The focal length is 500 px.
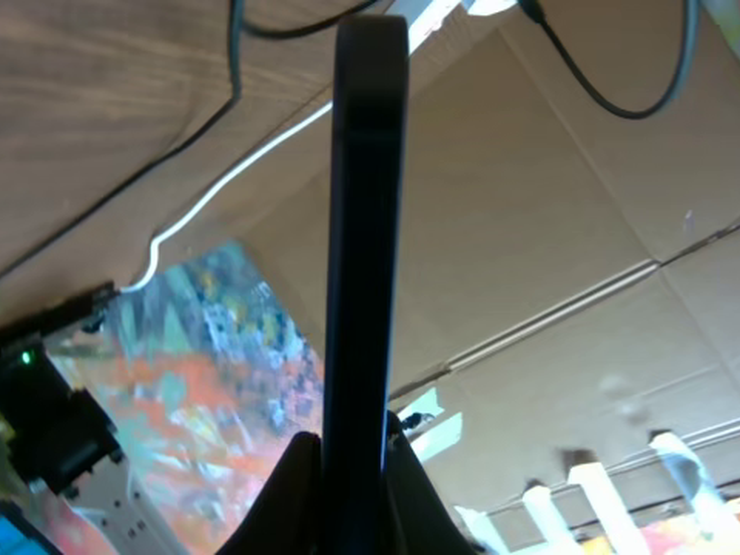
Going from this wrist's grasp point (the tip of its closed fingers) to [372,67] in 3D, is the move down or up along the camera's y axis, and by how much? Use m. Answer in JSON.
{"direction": "up", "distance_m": 0.060}

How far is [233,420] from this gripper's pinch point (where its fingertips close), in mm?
1147

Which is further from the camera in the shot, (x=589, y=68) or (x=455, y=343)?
(x=455, y=343)

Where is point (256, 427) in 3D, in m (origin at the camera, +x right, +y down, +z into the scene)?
(-0.265, 0.350, 1.146)

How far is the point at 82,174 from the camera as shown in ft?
0.945

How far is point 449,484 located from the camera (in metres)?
1.043

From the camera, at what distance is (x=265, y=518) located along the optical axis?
62 mm

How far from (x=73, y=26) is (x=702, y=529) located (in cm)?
115.8

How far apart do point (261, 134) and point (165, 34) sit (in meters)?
0.235

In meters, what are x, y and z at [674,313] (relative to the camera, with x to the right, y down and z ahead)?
(0.483, 0.058, 0.839)

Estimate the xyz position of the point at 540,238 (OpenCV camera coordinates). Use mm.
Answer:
(278, -65, 853)

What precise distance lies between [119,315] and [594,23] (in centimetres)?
108.9

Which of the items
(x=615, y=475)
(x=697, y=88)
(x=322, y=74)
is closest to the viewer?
(x=322, y=74)

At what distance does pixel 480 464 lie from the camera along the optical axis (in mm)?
1010

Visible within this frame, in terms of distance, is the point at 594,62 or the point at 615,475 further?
the point at 615,475

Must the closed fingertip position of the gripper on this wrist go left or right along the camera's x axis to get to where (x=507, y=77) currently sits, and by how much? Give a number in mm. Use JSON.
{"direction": "right", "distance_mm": 221}

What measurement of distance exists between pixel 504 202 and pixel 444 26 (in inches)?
14.06

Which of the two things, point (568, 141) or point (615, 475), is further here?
point (615, 475)

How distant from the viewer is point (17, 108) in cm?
19.7

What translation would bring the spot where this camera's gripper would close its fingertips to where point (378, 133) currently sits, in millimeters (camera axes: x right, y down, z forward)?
(10, -52, -32)

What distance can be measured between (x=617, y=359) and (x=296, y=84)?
29.11 inches

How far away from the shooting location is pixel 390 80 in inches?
2.44

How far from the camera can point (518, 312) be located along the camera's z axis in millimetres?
899

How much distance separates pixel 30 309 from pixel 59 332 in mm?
47

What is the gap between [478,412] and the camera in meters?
0.977

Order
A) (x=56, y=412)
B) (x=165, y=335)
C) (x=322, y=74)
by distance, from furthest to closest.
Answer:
(x=165, y=335) → (x=56, y=412) → (x=322, y=74)

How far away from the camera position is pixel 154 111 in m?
0.280
